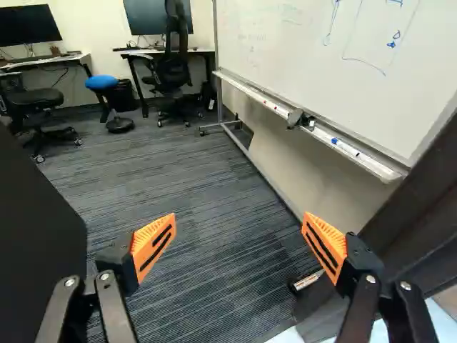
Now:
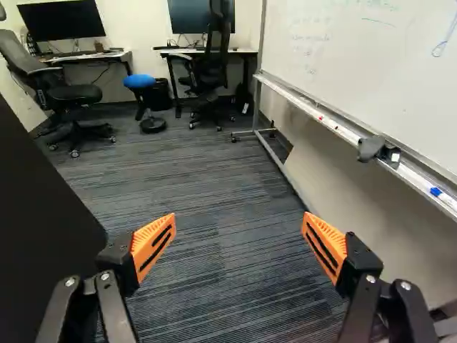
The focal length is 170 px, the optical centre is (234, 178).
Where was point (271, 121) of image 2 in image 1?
[235, 114]
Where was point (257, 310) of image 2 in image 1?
[229, 263]
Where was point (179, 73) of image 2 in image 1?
[142, 73]
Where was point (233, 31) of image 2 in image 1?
[190, 32]
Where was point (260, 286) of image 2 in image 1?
[231, 246]
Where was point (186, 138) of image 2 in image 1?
[155, 136]
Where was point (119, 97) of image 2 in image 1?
[81, 100]
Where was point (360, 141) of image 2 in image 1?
[288, 114]
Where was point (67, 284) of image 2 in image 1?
on the gripper
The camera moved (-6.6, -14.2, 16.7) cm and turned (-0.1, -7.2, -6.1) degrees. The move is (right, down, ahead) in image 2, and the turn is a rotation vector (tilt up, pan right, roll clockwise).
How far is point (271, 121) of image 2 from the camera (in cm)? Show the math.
Same point in image 1: (235, 114)
Lens distortion: small
Corrected for the turn = (235, 114) rotated by (0.1, 7.2, 6.1) degrees = (263, 115)
Parallax in x = 263 - 271 = -8 px, too small to triangulate
Depth ≈ 218.3 cm
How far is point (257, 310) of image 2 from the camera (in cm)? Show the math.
Same point in image 1: (229, 263)
Lens distortion: small
Corrected for the turn = (229, 263) rotated by (0.1, 7.2, 6.1) degrees = (241, 263)
Parallax in y = 263 - 310 = -47 px
Pixels from centre = 263 - 178 = 85 px
Depth = (focal length × move down - pixels from centre × move ahead) / parallax = (170 × (-14.2) - 85 × 16.7) / (-47) = (-2414 - 1419.5) / (-47) = -3833.5 / (-47) = 81.6 cm
